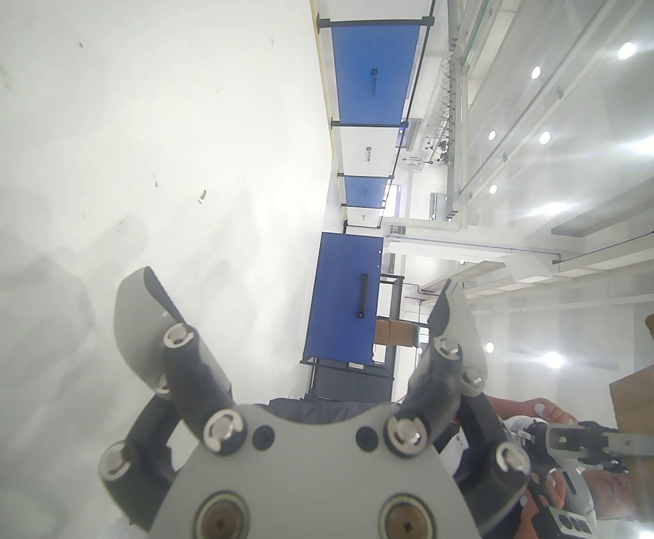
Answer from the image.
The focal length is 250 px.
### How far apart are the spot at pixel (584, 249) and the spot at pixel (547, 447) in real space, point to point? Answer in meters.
~6.34 meters.

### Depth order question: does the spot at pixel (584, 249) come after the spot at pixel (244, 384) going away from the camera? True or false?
True.

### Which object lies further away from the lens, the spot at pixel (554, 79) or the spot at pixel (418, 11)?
The spot at pixel (554, 79).

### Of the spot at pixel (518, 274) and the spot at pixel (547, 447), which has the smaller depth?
The spot at pixel (547, 447).

